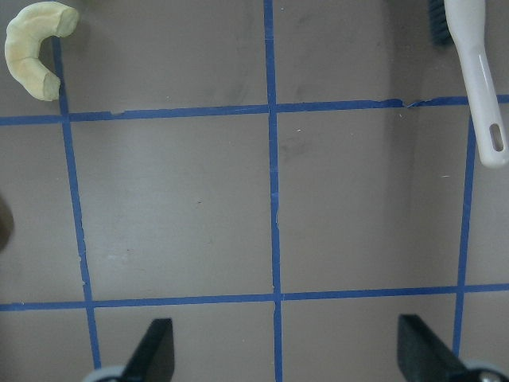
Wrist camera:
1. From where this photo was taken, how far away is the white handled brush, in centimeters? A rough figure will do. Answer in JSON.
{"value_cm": 36}
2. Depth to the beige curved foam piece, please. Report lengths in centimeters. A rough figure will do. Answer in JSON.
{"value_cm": 40}
